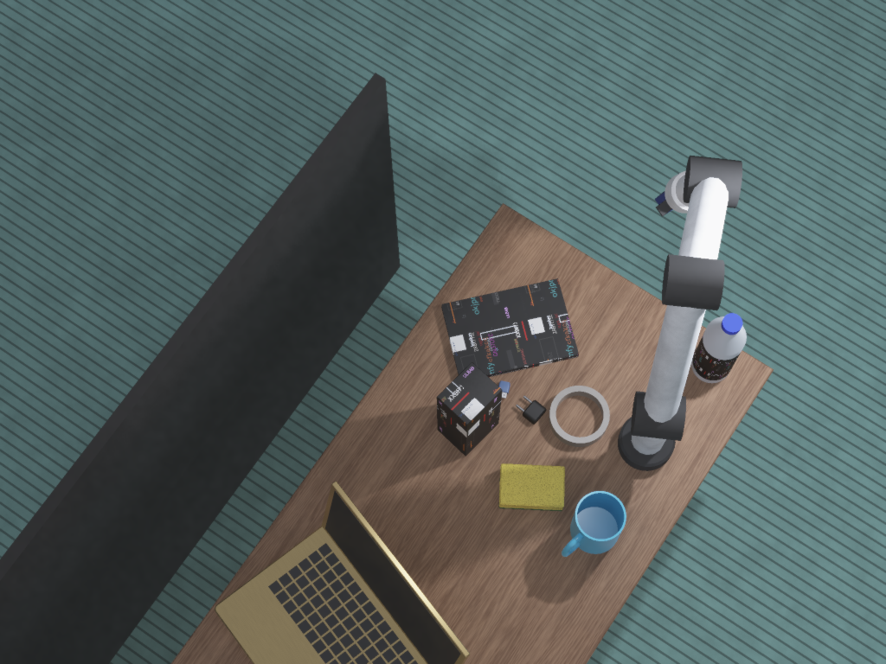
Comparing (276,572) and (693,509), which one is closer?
(276,572)

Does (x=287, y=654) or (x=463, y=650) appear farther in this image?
(x=287, y=654)

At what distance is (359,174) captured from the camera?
8.913 ft

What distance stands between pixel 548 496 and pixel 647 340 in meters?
0.319

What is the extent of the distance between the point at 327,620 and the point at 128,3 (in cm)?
170.7

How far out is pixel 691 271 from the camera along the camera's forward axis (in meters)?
2.083

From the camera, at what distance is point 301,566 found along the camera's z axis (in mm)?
2455

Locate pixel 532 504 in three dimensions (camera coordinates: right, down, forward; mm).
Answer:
(139, 268, 2466)

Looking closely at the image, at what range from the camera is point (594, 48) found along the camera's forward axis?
11.501ft

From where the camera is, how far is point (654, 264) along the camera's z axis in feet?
10.956

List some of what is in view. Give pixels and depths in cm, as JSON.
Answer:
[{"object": "plug", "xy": [532, 411], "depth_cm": 253.1}, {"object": "mug", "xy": [596, 523], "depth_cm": 248.4}]

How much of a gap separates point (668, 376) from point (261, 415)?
103.8 cm

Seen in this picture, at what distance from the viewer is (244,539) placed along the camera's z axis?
315.3 centimetres

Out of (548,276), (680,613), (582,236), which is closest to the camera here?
(548,276)

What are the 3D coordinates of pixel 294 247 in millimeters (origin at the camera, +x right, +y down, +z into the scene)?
(-246, -140, 2628)

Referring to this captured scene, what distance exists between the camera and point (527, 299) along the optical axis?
8.511ft

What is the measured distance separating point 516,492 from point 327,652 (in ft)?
1.248

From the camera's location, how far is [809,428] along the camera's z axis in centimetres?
322.3
